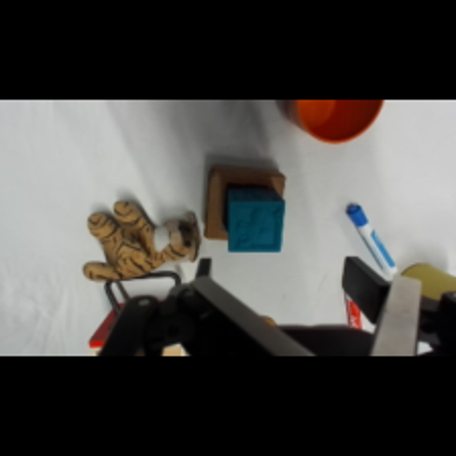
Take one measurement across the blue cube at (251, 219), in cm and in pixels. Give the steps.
True size ≈ 5.4 cm
Edge pixels: (229, 219), (281, 219)
Apparent size = 281 - 229 = 52 px
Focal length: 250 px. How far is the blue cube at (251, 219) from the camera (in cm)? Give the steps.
Depth = focal length × true size / apparent size = 250 × 5.4 / 52 = 26.0 cm
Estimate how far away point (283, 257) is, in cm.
36.2
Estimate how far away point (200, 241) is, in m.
0.35
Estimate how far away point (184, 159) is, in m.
0.31
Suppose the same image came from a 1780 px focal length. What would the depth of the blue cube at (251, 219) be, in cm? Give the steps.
Depth = focal length × true size / apparent size = 1780 × 5.4 / 52 = 184.8 cm
